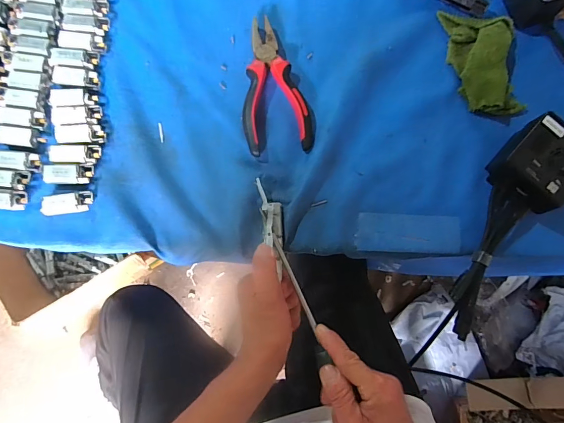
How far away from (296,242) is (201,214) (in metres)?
0.10

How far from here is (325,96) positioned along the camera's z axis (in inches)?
16.28

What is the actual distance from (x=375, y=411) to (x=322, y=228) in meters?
0.18

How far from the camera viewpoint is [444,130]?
1.340 feet

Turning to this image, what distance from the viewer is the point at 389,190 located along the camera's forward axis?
39.6cm

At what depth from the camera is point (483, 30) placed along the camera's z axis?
425mm

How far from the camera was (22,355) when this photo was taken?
0.94m

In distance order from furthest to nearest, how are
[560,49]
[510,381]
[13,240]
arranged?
[510,381] > [560,49] > [13,240]

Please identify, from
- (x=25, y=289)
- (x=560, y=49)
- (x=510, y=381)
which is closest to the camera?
(x=560, y=49)

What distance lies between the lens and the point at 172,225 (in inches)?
15.12

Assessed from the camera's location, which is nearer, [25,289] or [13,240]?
[13,240]

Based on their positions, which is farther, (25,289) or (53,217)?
(25,289)

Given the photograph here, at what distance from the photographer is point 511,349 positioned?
84.0cm

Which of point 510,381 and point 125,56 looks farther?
point 510,381

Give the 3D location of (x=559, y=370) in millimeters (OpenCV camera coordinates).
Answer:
(649, 371, 789)

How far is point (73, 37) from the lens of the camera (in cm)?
41.5

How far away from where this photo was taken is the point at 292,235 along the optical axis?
1.241 ft

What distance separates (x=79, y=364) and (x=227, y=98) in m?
0.87

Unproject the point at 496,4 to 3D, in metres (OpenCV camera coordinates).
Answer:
(0.259, -0.248, 0.438)

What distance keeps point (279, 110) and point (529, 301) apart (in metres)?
0.82

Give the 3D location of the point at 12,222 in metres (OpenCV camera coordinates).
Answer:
(-0.271, 0.012, 0.383)

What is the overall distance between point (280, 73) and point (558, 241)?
14.03 inches

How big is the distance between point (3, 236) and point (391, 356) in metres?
0.47
